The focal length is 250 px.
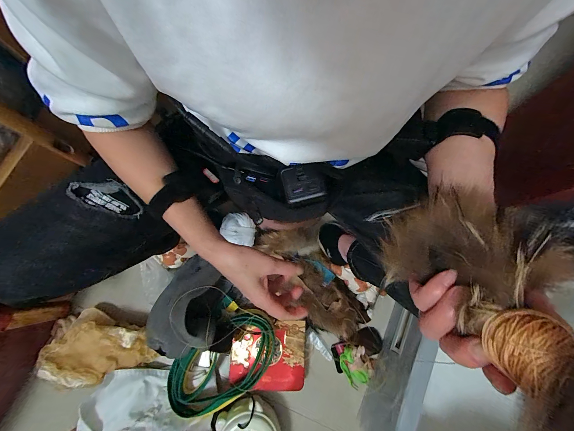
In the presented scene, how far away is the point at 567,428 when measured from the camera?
0.458 m

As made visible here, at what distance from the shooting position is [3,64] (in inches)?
13.96

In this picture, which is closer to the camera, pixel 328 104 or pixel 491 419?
pixel 328 104

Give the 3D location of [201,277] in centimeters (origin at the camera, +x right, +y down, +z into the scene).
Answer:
(-19.8, 14.3, 58.8)

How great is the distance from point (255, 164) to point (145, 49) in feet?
0.573

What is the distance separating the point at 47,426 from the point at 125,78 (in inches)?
36.58

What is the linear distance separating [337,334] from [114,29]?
62.4 cm

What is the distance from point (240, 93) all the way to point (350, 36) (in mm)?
86

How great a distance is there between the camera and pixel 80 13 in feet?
0.548

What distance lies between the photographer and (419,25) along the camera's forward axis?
0.163 m

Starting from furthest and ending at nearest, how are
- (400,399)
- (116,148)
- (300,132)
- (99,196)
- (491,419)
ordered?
(491,419), (400,399), (99,196), (116,148), (300,132)

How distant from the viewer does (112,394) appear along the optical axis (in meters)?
0.548

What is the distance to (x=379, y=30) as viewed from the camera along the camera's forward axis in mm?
164

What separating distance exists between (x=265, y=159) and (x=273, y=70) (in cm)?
15.2

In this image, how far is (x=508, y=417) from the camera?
533 millimetres

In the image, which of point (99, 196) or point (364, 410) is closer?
point (99, 196)

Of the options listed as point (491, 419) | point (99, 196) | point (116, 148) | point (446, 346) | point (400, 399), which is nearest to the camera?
point (446, 346)

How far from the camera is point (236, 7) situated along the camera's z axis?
0.481 feet

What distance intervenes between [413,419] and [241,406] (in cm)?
35.4

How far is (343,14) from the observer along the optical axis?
0.511 ft

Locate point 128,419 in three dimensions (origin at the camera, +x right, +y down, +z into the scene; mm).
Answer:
(-341, 438, 544)

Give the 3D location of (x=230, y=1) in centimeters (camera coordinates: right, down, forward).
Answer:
(-3.2, -12.2, 14.4)

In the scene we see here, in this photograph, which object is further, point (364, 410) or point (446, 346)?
point (364, 410)
